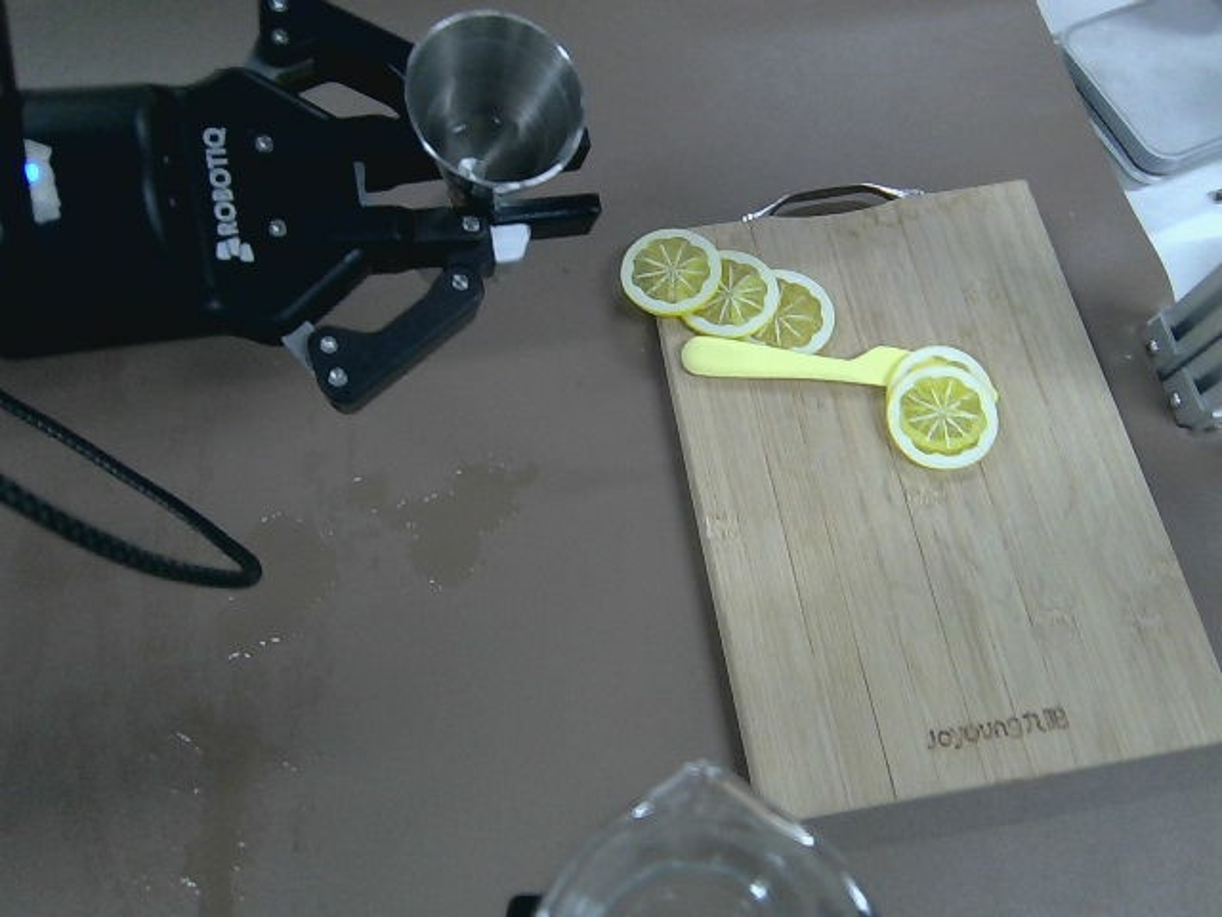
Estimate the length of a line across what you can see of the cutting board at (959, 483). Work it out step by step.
Actual span: about 23.8 cm
Edges: (699, 536), (1130, 450)
Span in the image = sqrt((1130 - 699)^2 + (536 - 450)^2) = 439 px
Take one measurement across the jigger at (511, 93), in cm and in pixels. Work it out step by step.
Actual span: about 5.2 cm
Edges: (417, 131), (573, 69)
Span in the image = sqrt((573 - 417)^2 + (131 - 69)^2) = 168 px
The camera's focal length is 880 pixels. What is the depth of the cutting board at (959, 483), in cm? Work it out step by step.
Distance from the camera = focal length * actual span / span in the image = 880 * 23.8 / 439 = 47.7 cm
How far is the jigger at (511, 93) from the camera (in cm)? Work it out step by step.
Distance from the camera = focal length * actual span / span in the image = 880 * 5.2 / 168 = 27.2 cm
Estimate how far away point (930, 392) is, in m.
0.47
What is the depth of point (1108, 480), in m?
0.47
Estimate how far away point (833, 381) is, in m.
0.49
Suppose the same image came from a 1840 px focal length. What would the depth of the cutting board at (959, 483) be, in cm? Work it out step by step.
Distance from the camera = focal length * actual span / span in the image = 1840 * 23.8 / 439 = 99.8 cm
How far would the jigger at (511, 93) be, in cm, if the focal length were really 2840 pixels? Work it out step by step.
Distance from the camera = focal length * actual span / span in the image = 2840 * 5.2 / 168 = 87.9 cm
